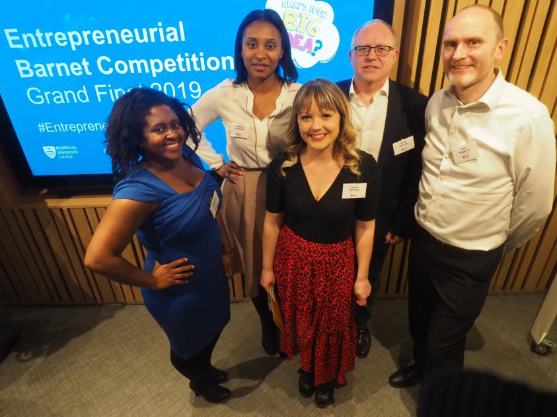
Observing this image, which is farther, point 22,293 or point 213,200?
point 22,293

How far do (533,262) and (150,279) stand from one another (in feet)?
9.30

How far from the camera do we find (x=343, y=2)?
1.99 m

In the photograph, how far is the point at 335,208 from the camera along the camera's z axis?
1.54m

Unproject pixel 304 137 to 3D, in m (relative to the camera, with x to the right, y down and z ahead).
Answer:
(0.11, -0.31, 1.51)

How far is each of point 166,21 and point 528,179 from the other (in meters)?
2.03

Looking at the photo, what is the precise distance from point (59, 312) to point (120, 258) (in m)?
2.06

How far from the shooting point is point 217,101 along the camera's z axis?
1914 millimetres

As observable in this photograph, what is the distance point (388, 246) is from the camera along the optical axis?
2256 millimetres

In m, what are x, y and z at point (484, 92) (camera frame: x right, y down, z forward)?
(0.86, -0.48, 1.46)

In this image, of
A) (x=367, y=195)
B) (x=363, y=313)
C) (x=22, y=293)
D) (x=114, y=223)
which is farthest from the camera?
(x=22, y=293)

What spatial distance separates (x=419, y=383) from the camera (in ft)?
7.23

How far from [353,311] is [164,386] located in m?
1.36

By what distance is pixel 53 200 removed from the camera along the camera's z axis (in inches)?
98.6

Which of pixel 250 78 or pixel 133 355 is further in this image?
pixel 133 355

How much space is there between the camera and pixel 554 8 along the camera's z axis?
1.86 m

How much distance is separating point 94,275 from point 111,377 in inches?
32.7

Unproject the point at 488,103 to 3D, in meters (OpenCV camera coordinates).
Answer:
(0.85, -0.43, 1.42)

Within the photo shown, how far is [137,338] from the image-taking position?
8.64 ft

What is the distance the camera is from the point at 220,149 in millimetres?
2414

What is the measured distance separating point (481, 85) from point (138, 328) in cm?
273

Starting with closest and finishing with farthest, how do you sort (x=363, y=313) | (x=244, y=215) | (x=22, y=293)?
(x=244, y=215) → (x=363, y=313) → (x=22, y=293)
